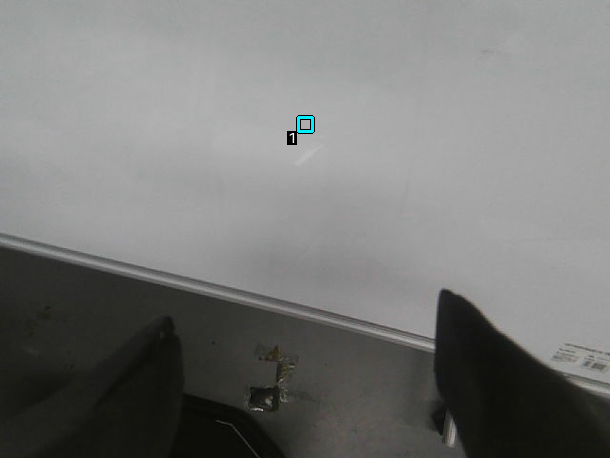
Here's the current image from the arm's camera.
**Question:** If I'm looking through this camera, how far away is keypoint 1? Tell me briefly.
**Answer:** 291 millimetres or so.

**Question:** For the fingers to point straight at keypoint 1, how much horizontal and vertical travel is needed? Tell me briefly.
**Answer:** Just 2 millimetres to the left and 23 millimetres up.

